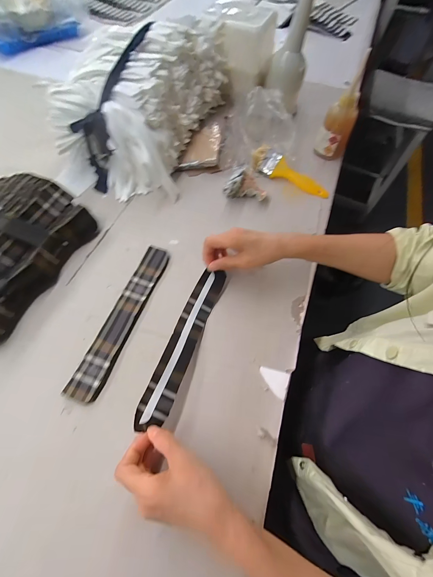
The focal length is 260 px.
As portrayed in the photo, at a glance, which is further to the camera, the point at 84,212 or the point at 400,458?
the point at 84,212

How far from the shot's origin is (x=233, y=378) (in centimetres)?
36.2

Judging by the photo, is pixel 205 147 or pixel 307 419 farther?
pixel 205 147

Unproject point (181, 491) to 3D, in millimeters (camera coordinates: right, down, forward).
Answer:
(-33, 194, 245)

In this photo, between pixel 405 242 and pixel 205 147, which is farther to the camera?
pixel 205 147

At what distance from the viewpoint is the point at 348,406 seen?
319mm

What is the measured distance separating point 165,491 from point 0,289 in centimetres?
35.4

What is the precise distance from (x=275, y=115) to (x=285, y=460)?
26.18 inches

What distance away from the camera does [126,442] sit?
12.72 inches

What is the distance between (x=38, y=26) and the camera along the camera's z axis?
791mm

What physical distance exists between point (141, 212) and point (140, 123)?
15.7cm

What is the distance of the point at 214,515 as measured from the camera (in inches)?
9.51

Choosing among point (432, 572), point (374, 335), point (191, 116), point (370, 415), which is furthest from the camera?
point (191, 116)

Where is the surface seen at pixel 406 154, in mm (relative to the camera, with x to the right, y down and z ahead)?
(825, -579, 1109)

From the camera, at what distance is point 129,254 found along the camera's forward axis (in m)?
0.46

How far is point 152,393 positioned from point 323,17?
4.269 feet

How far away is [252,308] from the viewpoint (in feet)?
1.36

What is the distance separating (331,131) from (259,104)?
165 mm

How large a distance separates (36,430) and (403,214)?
5.769 feet

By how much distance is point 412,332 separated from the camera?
286mm

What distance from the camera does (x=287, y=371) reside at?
36.8cm

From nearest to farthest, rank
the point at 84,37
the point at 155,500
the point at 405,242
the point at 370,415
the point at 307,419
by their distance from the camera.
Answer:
1. the point at 155,500
2. the point at 370,415
3. the point at 405,242
4. the point at 307,419
5. the point at 84,37

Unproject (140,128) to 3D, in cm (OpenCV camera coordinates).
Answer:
(-13.9, -29.5, 47.1)
